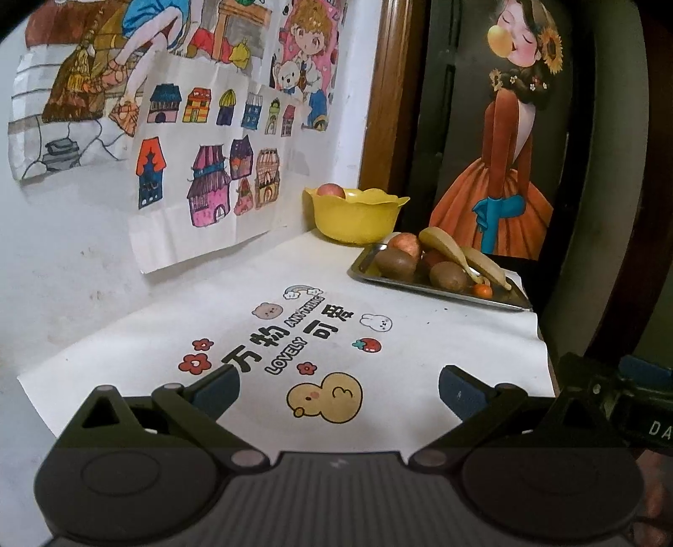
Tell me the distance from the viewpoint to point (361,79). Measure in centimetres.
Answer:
66.2 centimetres.
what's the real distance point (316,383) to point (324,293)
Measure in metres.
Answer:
0.180 metres.
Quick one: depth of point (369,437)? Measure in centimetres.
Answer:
22.4 centimetres.
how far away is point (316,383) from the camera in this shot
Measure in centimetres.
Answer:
27.4 centimetres.
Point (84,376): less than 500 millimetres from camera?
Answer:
Yes.
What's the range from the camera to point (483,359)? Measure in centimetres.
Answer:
33.7 centimetres.
